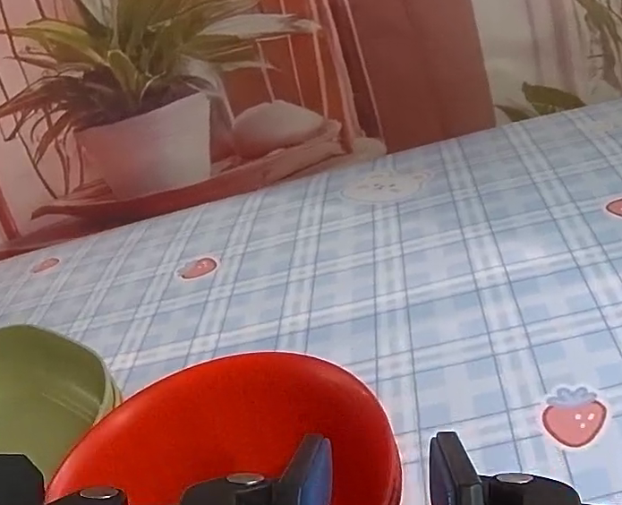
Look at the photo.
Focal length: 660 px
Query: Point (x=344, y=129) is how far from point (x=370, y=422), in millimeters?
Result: ~509 millimeters
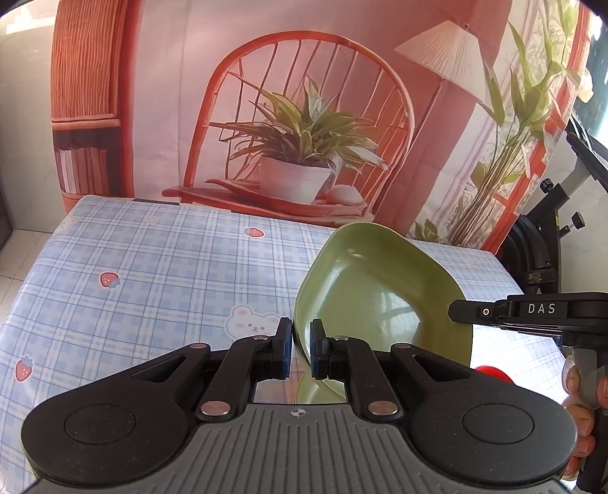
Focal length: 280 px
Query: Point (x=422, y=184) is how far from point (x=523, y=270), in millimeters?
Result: ~542 millimeters
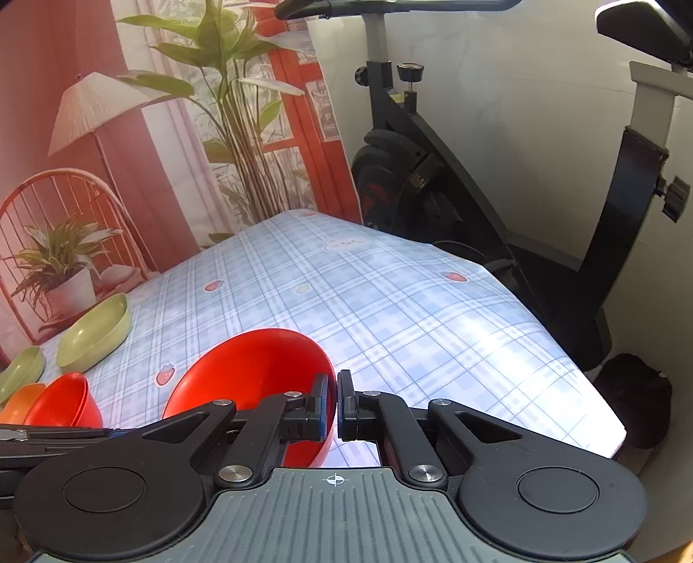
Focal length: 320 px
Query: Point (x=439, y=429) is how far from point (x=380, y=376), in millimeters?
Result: ~157 millimeters
